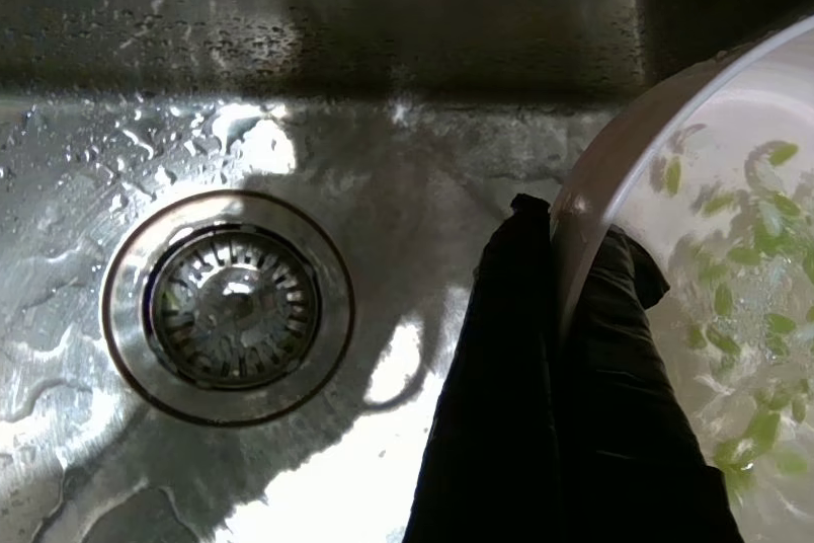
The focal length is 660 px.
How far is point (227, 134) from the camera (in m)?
0.315
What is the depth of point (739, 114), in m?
0.159
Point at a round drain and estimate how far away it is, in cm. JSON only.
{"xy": [228, 290], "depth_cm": 32.4}
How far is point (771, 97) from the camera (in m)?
0.158
